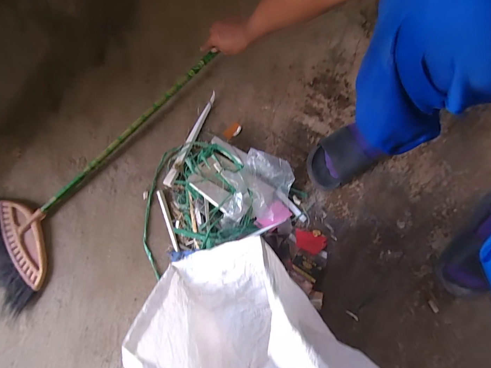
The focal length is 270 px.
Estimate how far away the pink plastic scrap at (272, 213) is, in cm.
64.0
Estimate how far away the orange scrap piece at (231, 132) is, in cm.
72.8
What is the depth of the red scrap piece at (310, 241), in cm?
63.6
